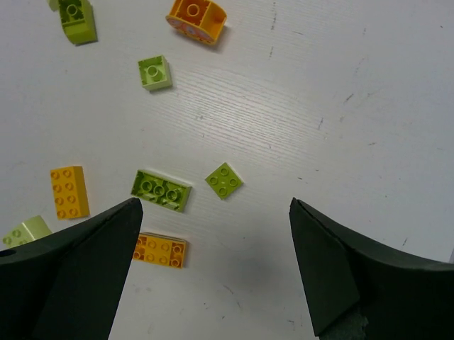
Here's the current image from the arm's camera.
The lime green lego at (153, 69) lies to the gripper's left.
In this image, the orange lego at (68, 183) sits on the gripper's left.
Ignoring sideways offset, the orange lego at (68, 183) is ahead of the fingertips along the gripper's axis by 122 mm.
In the gripper's forward direction, the gap from the tips to the lime green lego at (153, 69) measures 221 mm.
